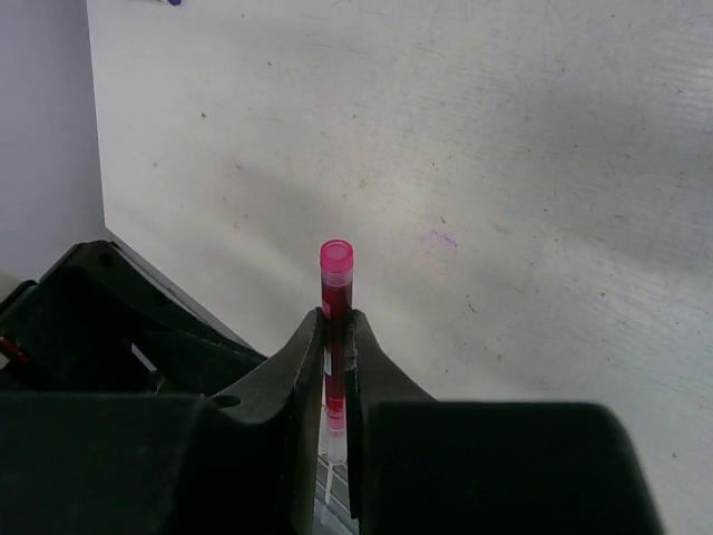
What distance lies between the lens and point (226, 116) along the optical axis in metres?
0.385

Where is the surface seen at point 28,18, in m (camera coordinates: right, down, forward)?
(-0.392, -0.305, 0.516)

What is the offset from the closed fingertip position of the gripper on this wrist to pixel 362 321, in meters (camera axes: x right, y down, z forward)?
(0.008, -0.002, -0.014)

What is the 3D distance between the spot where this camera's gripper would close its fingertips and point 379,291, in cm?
16.8

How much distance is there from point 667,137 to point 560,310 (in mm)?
95

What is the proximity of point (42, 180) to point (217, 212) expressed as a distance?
13.53 inches

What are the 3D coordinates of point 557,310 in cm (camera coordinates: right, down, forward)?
(10.9, 2.0, 23.5)

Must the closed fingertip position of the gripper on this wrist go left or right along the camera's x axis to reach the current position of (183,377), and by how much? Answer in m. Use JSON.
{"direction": "left", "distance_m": 0.085}

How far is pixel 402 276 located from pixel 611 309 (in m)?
0.127

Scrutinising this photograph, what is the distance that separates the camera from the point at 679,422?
0.209 m

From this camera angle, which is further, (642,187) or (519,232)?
(519,232)

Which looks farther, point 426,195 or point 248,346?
point 248,346

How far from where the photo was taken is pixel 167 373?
9.00 inches

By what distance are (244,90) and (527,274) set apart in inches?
10.62

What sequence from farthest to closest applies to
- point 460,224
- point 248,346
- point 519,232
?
point 248,346 > point 460,224 > point 519,232

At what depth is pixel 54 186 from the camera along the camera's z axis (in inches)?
23.89

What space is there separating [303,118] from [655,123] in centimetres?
22.4

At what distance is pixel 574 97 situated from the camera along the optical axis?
0.206 m

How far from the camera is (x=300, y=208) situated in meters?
0.350

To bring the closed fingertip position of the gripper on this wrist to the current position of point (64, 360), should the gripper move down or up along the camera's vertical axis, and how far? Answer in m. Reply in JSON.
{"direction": "down", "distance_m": 0.022}

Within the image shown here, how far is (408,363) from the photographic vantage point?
31.4 centimetres

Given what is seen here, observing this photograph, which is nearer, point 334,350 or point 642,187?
point 334,350

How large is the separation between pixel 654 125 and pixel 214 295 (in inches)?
16.19

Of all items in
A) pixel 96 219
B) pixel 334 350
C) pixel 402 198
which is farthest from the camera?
pixel 96 219

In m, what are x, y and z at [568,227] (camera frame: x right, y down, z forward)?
(0.108, -0.024, 0.222)

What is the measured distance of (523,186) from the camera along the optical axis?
23.2 cm

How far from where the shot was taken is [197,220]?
45.8 centimetres
